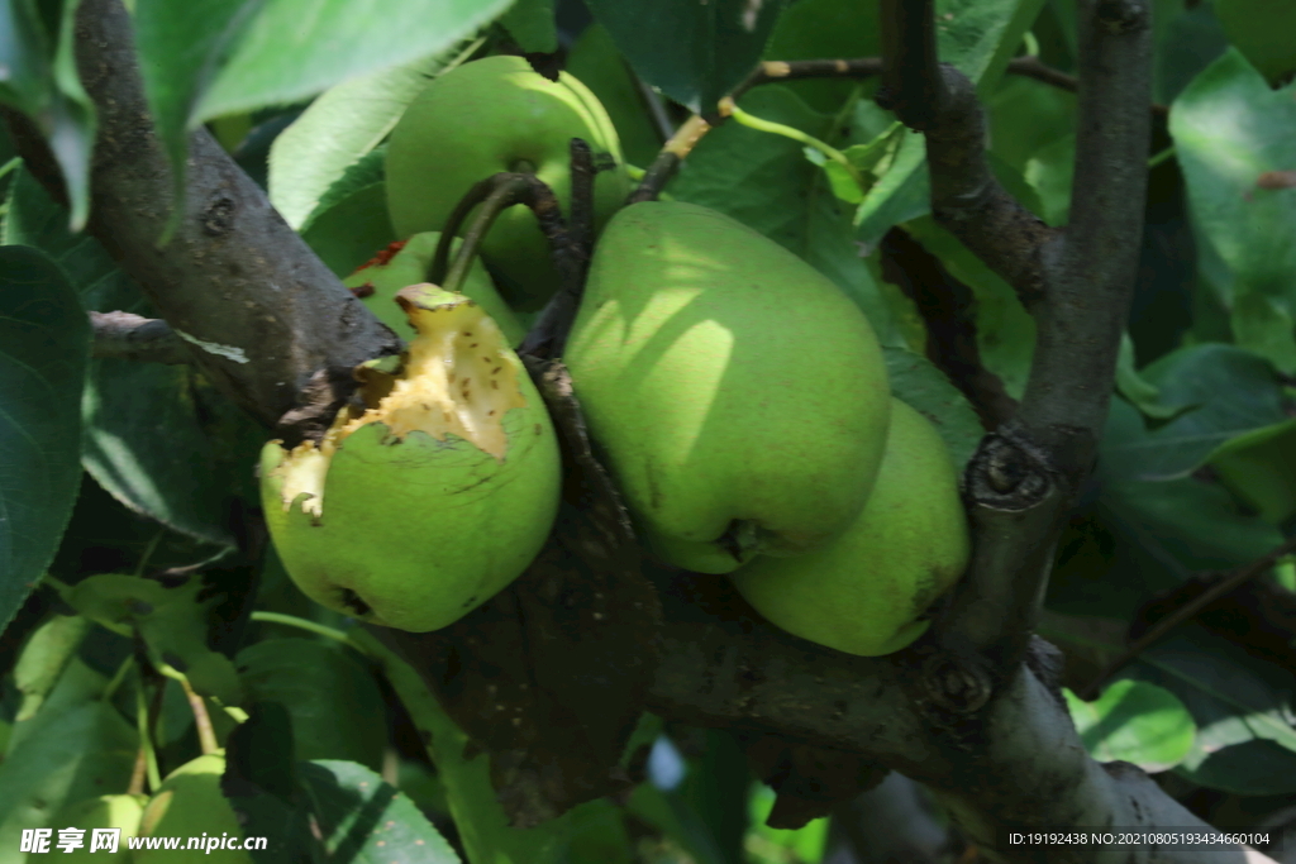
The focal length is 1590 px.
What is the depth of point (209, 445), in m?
0.462
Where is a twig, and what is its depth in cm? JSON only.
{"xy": [568, 263], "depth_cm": 40.9}
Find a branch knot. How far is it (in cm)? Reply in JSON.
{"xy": [1009, 473], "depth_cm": 40.5}
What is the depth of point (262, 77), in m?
0.242
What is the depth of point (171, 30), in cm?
24.4
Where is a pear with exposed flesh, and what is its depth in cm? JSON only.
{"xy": [422, 478], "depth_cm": 35.1}
